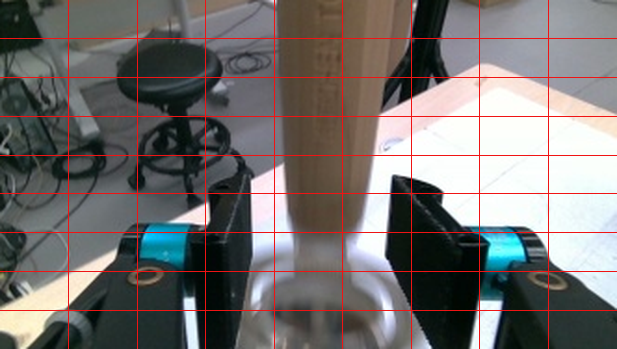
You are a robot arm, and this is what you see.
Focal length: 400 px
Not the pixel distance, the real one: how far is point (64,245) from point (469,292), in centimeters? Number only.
141
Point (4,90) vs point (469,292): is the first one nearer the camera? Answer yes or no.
no
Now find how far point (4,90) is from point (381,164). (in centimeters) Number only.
133
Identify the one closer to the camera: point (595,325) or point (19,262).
point (595,325)
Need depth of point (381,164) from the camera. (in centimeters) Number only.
56
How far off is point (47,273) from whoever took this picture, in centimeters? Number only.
115
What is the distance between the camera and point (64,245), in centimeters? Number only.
122
